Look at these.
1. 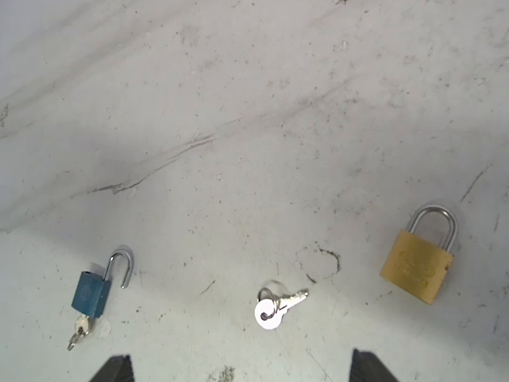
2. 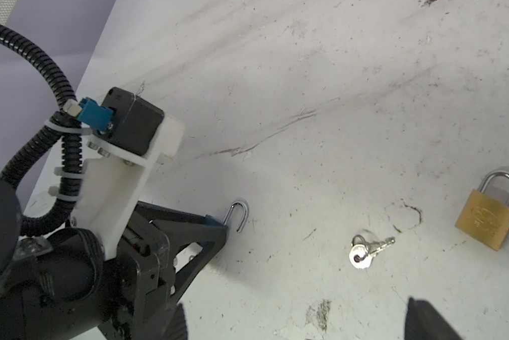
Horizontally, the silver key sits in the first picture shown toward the left.
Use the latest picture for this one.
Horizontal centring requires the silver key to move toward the left.
